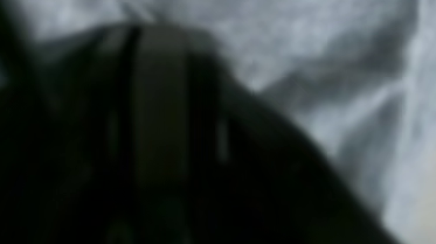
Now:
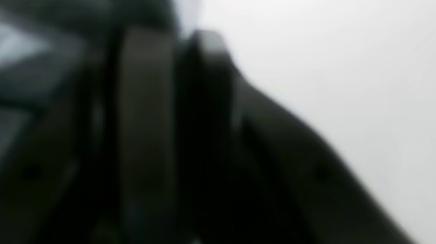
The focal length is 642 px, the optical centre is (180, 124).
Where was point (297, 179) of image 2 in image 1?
on the gripper
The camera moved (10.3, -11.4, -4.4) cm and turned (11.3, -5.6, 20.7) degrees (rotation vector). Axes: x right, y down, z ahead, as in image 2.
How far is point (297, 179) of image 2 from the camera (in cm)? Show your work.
In image 1: it moves with the camera, so can't triangulate
Depth by eye ≈ 8.2 cm
